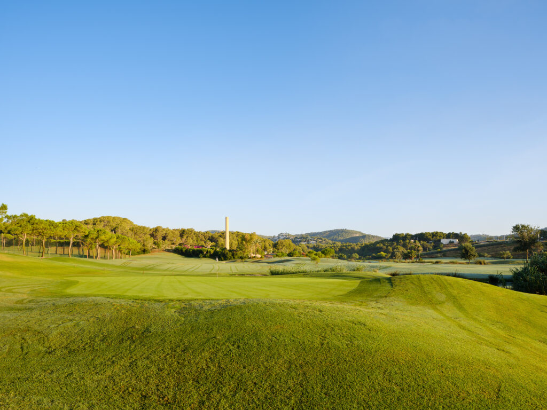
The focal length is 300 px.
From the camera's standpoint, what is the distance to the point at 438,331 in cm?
840

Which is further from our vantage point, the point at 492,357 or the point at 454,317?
the point at 454,317

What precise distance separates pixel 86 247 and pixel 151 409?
285ft

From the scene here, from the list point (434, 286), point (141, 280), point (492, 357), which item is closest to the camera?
point (492, 357)

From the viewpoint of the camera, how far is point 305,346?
249 inches

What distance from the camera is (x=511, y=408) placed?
466 cm

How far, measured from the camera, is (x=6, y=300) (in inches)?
484

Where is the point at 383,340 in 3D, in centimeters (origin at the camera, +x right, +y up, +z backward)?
(248, -308, -680)

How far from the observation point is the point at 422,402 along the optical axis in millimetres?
4586

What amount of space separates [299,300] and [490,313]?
7733 mm

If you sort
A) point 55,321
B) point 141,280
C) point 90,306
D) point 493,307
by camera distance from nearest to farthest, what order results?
point 55,321 → point 90,306 → point 493,307 → point 141,280

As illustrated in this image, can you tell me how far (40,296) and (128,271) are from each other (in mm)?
38112

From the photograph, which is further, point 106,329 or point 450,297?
point 450,297

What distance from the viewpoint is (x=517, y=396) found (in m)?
5.03

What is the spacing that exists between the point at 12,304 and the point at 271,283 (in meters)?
13.8

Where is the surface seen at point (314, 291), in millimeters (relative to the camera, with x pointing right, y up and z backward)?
(2284, -4789, -16594)

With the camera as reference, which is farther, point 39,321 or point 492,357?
point 39,321

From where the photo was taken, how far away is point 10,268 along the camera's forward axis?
111 feet

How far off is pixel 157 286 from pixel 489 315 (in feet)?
61.6

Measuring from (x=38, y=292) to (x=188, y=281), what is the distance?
31.6ft

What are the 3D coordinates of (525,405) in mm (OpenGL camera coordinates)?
(4004, -3197, -4781)

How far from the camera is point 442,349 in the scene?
673 cm

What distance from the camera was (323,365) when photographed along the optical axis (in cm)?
555
